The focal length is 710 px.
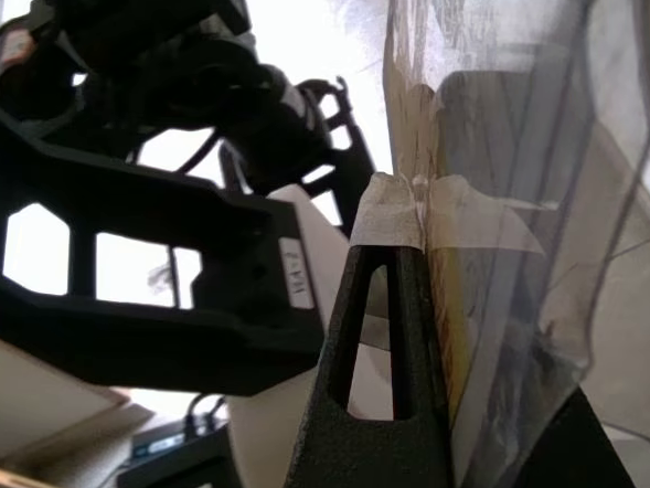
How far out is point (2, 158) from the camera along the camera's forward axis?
0.297m

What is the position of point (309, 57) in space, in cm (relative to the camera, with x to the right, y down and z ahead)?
(-4.3, -55.2, 211.0)

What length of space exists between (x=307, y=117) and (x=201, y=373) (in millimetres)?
418

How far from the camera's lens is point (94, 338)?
269 millimetres

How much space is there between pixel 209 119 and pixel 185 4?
4.23 inches

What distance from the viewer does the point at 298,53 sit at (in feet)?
7.031

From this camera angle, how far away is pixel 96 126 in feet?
1.971

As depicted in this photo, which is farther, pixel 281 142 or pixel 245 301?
pixel 281 142

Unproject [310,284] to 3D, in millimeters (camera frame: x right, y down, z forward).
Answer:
(-6, 19, 334)

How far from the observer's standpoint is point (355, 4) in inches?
83.45

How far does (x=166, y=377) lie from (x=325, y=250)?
0.108 metres

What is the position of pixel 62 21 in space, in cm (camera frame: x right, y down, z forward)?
(-19.7, -16.8, 54.3)

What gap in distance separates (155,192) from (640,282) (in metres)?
1.380

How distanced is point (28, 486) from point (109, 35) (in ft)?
4.360

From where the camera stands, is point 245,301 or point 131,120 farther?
point 131,120

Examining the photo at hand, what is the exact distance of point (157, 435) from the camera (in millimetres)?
1690

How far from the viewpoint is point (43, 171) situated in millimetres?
305

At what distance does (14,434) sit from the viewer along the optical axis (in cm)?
164.9

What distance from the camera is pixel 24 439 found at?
167.3 cm

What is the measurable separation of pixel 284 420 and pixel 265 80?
37.7 centimetres
